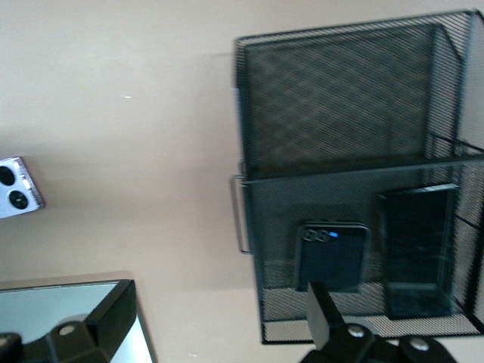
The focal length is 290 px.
Would a block dropped immediately to the image-right of the small squarish black flip phone seen at (330, 255) crowd the space between the small squarish black flip phone seen at (330, 255) and the long black slab phone seen at (418, 249)?
Yes.
Using pixel coordinates with the origin at the top-left corner, does the long black slab phone seen at (418, 249) have a smaller x value than the small squarish black flip phone seen at (330, 255)?
No.
